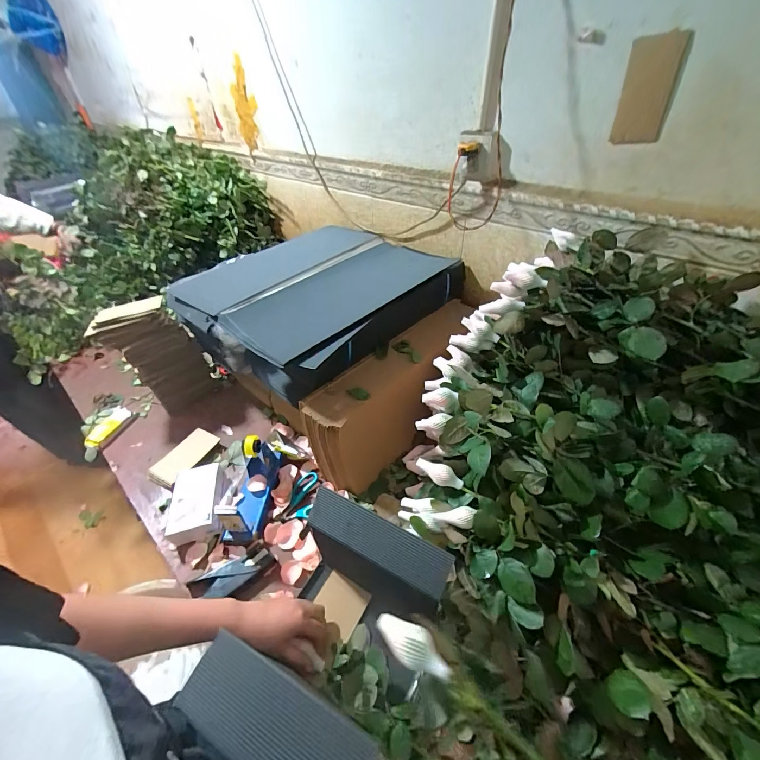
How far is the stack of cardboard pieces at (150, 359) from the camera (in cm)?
91.9
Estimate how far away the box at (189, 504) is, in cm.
72.7
